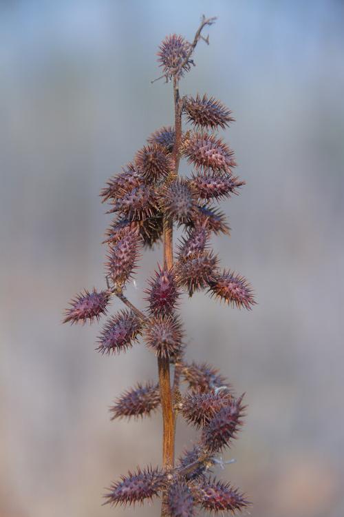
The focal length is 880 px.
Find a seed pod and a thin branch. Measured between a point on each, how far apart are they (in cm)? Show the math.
Seed pod: pixel (136, 487), depth ≈ 35.7 cm
Thin branch: pixel (196, 41), depth ≈ 37.1 cm
Gap in the image plane ≈ 18.5 cm
Depth gap = 37.1 - 35.7 = 1.4 cm
Distance = sqrt(gap in the image plane^2 + depth gap^2) = sqrt(18.5^2 + 1.4^2) = 18.6 cm
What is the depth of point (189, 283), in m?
0.36
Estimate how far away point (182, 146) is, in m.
0.38
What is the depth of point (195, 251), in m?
0.37
